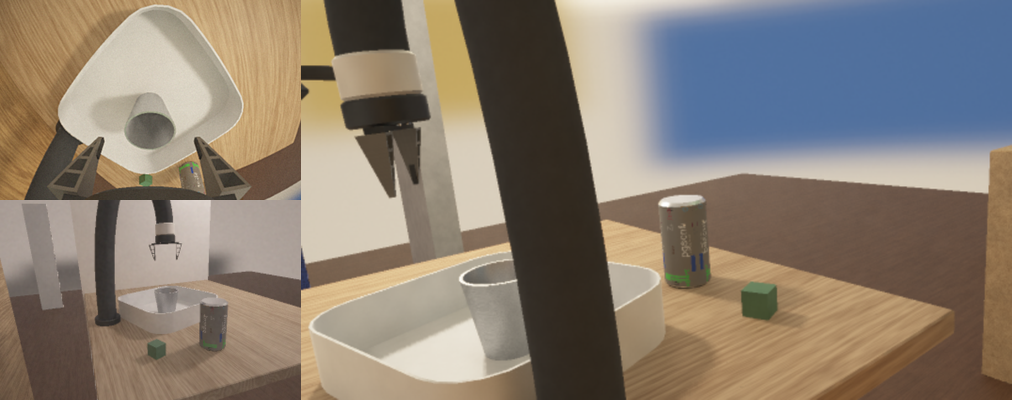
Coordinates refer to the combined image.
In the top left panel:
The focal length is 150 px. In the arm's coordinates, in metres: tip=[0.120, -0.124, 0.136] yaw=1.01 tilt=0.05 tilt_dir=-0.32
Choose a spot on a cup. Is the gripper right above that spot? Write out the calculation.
Cup: at (150, 124)
Where the gripper would land: (148, 68)
Offset right in the image ≈ 0.003 m
Offset up in the image ≈ -0.112 m
Image right, in the arm's axes = (cos(yaw), sin(yaw)) = (cos(1.01), sin(1.01)) = (0.532, 0.847)
Image up, in the arm's axes = (-sin(yaw), cos(yaw)) = (-0.847, 0.532)
Move = offset right * image right + offset up * image up = 0.003 * (0.532, 0.847) + (-0.112) * (-0.847, 0.532) = (0.096, -0.057) m
Target = tip + move = (0.120, -0.124) + (0.096, -0.057) = (0.216, -0.181) m
Distance to move = sqrt(0.096^2 + (-0.057)^2) = 0.112 m
Lined up (within 0.02 m)? 0.112 >= 0.02, so no
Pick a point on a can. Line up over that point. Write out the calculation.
Can: at (191, 177)
Where the gripper would land: (148, 68)
Offset right in the image ≈ 0.121 m
Offset up in the image ≈ -0.284 m
Image right, in the arm's axes = (cos(yaw), sin(yaw)) = (cos(1.01), sin(1.01)) = (0.532, 0.847)
Image up, in the arm's axes = (-sin(yaw), cos(yaw)) = (-0.847, 0.532)
Move = offset right * image right + offset up * image up = 0.121 * (0.532, 0.847) + (-0.284) * (-0.847, 0.532) = (0.305, -0.049) m
Target = tip + move = (0.120, -0.124) + (0.305, -0.049) = (0.425, -0.173) m
Distance to move = sqrt(0.305^2 + (-0.049)^2) = 0.309 m
Already lined up (within 0.02 m)? 0.309 >= 0.02, so no
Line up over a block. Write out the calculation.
Block: at (145, 180)
Where the gripper would land: (148, 68)
Offset right in the image ≈ -0.012 m
Offset up in the image ≈ -0.346 m
Image right, in the arm's axes = (cos(yaw), sin(yaw)) = (cos(1.01), sin(1.01)) = (0.532, 0.847)
Image up, in the arm's axes = (-sin(yaw), cos(yaw)) = (-0.847, 0.532)
Move = offset right * image right + offset up * image up = -0.012 * (0.532, 0.847) + (-0.346) * (-0.847, 0.532) = (0.287, -0.194) m
Target = tip + move = (0.120, -0.124) + (0.287, -0.194) = (0.407, -0.318) m
Distance to move = sqrt(0.287^2 + (-0.194)^2) = 0.346 m
Already lined up (within 0.02 m)? 0.346 >= 0.02, so no
